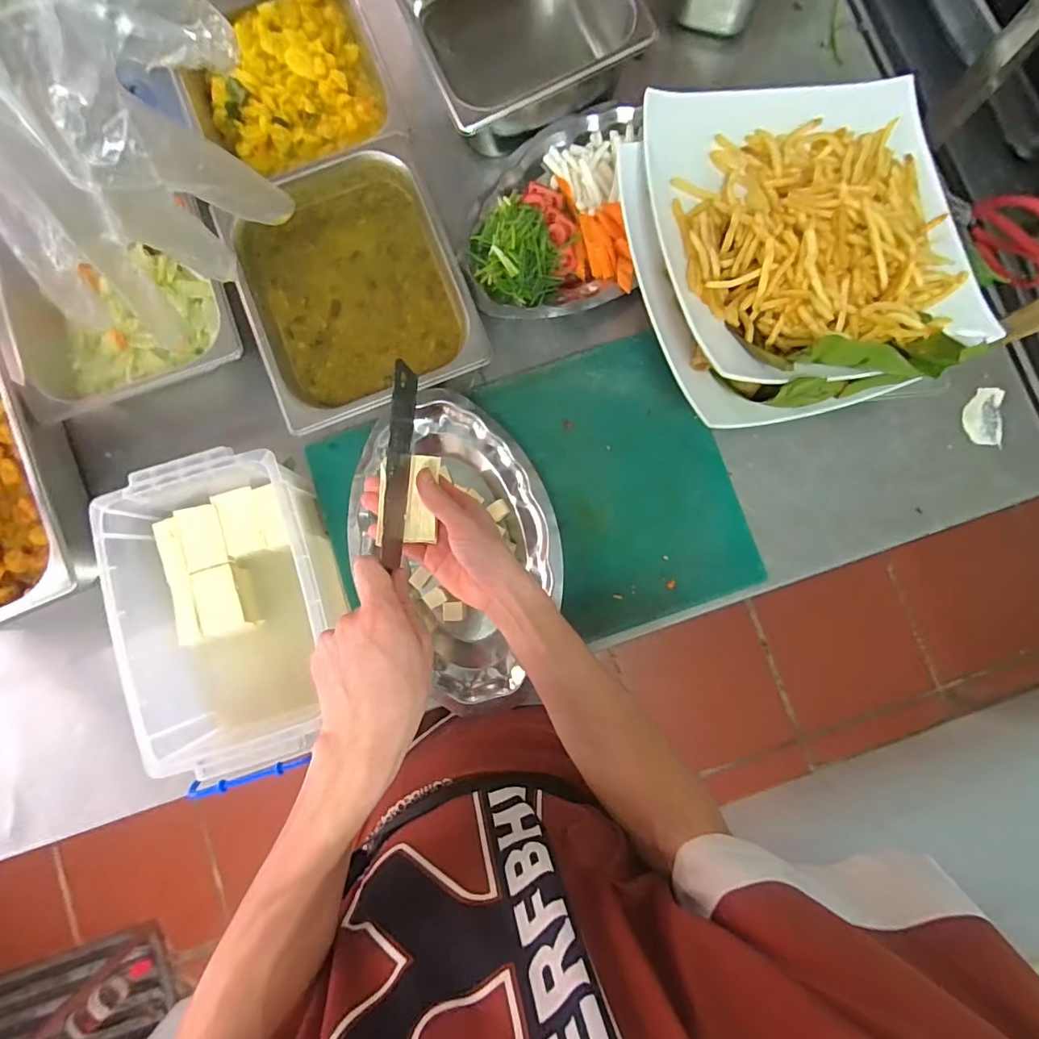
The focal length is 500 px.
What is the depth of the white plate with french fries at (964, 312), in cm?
57.8
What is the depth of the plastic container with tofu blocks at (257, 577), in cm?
60.4
